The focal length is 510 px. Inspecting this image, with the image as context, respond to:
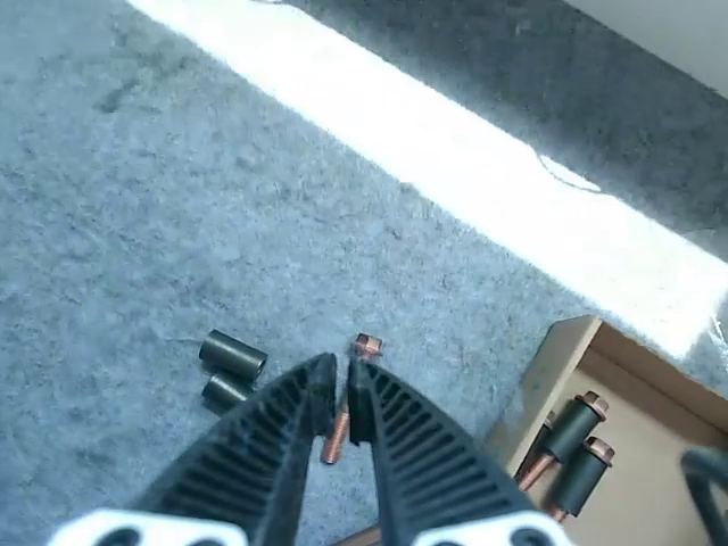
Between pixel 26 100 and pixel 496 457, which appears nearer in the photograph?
pixel 496 457

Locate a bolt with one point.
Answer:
[365,345]

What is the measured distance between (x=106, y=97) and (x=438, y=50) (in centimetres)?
21.7

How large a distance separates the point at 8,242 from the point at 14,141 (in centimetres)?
6.4

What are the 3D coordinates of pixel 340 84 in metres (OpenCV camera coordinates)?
(-0.024, -0.125, 0.339)

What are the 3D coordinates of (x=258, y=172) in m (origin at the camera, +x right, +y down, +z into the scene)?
(-0.075, -0.064, 0.324)

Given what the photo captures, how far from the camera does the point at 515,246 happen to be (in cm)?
33.1

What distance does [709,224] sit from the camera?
345 millimetres

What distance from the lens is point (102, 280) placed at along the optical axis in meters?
0.30

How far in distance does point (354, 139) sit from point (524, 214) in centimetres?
12.2

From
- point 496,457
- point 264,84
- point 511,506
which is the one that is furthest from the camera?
point 264,84

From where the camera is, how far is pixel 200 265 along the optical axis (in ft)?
1.02

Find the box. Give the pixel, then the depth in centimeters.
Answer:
(556, 353), 28.8 centimeters

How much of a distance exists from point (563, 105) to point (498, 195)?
3.17 inches

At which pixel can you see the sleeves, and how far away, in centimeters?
(233, 355), 28.9 centimeters

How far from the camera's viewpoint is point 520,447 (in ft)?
0.84

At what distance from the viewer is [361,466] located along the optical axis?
299 mm

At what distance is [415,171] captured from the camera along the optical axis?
0.33 m

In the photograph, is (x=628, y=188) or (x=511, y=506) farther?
(x=628, y=188)

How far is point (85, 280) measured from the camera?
0.996 ft
